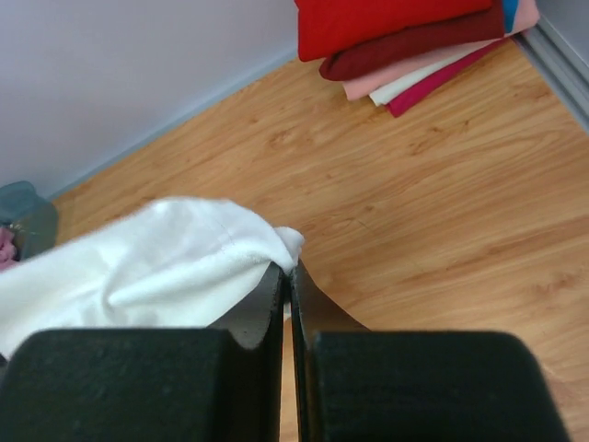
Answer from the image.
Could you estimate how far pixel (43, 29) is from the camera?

Looks like 53.6 centimetres.

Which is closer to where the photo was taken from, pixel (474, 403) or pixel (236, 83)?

Pixel (474, 403) is nearer.

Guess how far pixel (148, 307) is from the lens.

The depth is 18.3 centimetres.

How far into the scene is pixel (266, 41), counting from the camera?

It's 64.1 centimetres away.

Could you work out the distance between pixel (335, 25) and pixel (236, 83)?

I get 28.6 centimetres.

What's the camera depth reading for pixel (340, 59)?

That's 48.4 centimetres.

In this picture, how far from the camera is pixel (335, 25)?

Around 45.4 centimetres.

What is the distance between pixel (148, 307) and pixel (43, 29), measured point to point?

About 57.3 centimetres apart.

